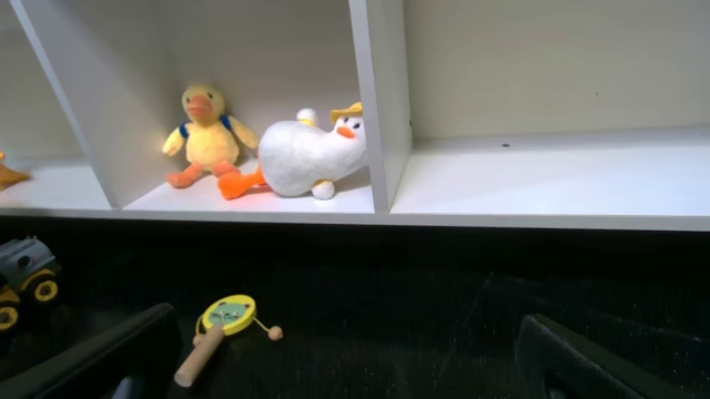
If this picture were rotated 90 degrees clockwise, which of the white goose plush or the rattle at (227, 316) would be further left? the rattle
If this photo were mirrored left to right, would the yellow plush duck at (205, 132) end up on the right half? yes
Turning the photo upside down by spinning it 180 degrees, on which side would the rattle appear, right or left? right
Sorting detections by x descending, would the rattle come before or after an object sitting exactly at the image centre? after
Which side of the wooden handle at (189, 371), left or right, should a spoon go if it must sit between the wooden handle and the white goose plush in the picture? right
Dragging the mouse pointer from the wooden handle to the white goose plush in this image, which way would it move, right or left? right
